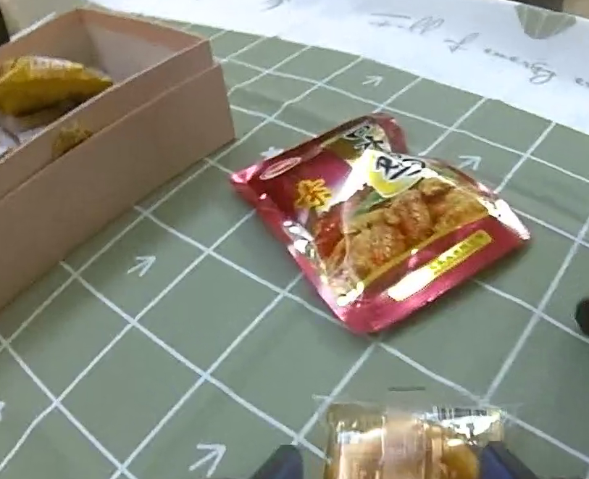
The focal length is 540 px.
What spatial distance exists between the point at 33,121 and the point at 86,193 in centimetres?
10.9

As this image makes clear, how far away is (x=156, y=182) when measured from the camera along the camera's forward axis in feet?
0.960

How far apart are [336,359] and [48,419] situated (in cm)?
12.4

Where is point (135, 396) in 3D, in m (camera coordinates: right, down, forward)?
(-0.065, 0.060, 0.205)

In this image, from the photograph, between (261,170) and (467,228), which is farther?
(261,170)

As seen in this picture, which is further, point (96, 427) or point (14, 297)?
point (14, 297)

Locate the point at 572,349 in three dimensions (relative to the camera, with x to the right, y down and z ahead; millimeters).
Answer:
(109, 41, 190)

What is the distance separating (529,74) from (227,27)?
258 millimetres

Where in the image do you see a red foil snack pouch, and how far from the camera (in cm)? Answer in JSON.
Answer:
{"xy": [380, 218], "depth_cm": 23.7}

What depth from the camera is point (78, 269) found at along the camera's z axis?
0.854 ft

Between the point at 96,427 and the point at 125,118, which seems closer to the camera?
the point at 96,427

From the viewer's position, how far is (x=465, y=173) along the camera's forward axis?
0.892 feet

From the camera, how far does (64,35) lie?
15.10 inches

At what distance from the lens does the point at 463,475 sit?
0.127m

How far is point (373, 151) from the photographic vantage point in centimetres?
26.4

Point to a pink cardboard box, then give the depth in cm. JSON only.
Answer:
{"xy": [45, 226], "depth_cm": 25.2}

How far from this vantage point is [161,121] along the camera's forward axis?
27.6 cm

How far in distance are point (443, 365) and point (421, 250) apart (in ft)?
0.173

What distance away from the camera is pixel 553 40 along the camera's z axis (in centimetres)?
35.2
